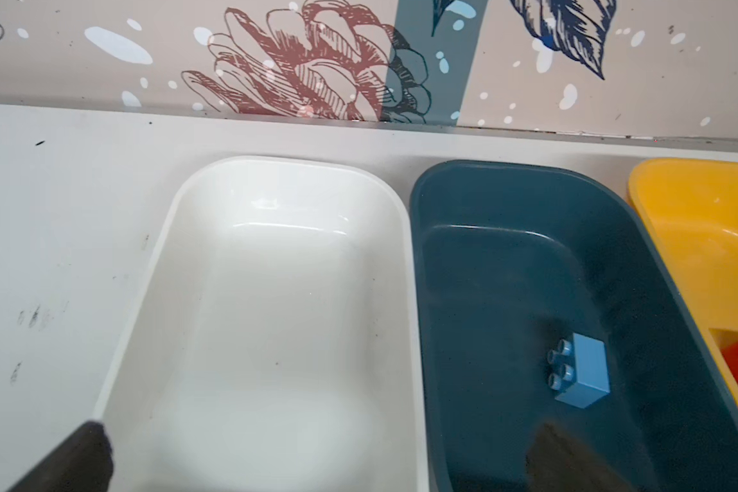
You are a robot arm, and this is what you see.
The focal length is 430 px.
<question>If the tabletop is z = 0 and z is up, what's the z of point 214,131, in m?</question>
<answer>It's 0.000 m up.</answer>
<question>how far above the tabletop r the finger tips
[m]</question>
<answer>The tips are 0.194 m up.</answer>
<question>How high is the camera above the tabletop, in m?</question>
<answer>The camera is at 0.298 m.</answer>
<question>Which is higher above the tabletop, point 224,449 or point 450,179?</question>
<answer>Point 450,179 is higher.</answer>
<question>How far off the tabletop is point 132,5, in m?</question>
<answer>It's 0.086 m up.</answer>
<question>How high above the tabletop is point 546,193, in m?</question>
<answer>It's 0.048 m up.</answer>
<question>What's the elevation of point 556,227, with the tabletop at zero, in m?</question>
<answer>Its height is 0.021 m.</answer>
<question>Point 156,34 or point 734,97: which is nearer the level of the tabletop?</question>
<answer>Point 734,97 is lower.</answer>
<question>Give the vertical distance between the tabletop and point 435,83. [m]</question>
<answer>It's 0.026 m up.</answer>
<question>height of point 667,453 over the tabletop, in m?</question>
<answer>Its height is 0.018 m.</answer>
